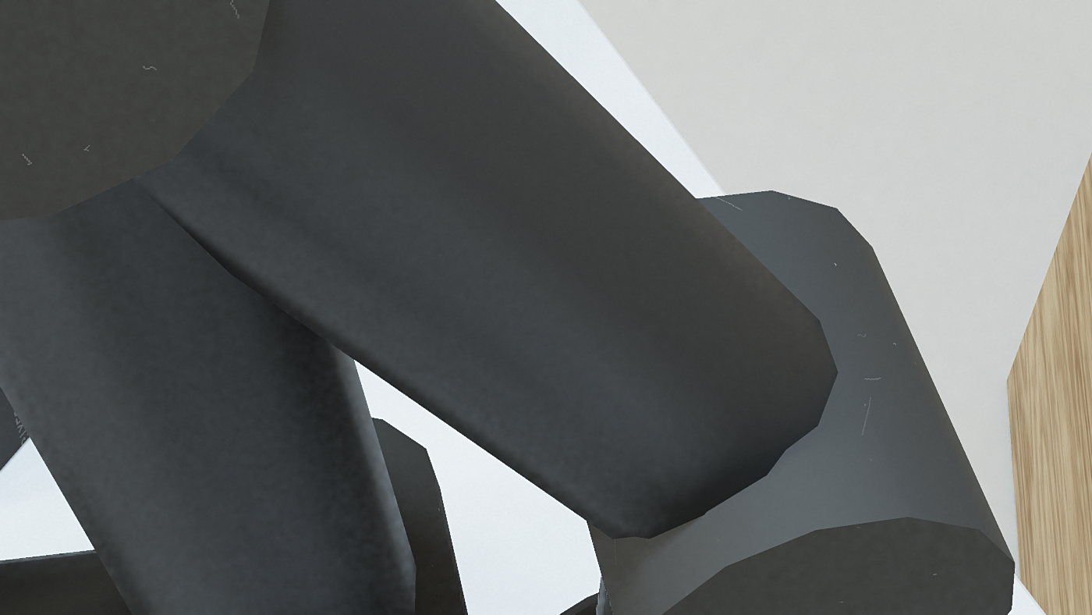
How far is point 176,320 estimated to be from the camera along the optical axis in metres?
0.249

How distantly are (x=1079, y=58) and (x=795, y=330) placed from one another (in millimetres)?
1500

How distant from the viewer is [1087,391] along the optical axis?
120.8cm

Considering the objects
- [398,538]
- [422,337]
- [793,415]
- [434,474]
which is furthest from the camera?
[434,474]

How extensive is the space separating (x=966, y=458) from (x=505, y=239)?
113 millimetres

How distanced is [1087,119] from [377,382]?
127.1 cm

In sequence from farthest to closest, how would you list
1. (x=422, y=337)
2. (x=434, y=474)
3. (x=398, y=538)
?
(x=434, y=474)
(x=398, y=538)
(x=422, y=337)

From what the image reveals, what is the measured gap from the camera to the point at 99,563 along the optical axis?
0.361 meters

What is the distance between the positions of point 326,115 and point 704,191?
358mm

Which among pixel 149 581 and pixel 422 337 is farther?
pixel 149 581

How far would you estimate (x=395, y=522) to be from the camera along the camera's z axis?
0.342 metres

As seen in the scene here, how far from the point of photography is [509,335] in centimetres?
25.7

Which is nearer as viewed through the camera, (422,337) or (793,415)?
(422,337)

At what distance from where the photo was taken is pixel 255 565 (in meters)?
0.301

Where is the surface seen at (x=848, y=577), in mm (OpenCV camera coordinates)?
(48, 43, 302)

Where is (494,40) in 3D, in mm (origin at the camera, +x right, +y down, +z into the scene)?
(-7, -34, 243)

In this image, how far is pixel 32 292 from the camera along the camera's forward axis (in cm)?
24.0

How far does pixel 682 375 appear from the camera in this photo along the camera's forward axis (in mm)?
278

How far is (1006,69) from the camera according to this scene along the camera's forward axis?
1.700 meters

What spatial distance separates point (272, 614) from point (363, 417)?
1.43 inches

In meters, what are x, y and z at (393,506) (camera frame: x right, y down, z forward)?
(-0.027, 0.036, 0.341)

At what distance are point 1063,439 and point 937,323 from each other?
249 millimetres
